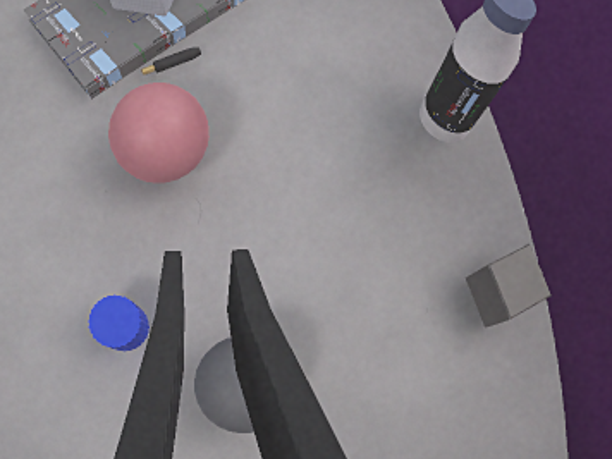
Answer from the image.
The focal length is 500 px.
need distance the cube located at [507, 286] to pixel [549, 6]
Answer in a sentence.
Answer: I'd say 19.0 inches.
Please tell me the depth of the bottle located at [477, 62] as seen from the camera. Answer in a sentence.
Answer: The depth is 11.2 inches.
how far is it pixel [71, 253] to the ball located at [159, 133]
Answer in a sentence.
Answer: They're about 4.3 inches apart.
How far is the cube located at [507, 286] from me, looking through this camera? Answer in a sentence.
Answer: The depth is 11.9 inches.
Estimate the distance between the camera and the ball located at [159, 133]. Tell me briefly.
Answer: About 11.0 inches.
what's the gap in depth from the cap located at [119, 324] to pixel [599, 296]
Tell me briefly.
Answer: Something like 12.6 inches.
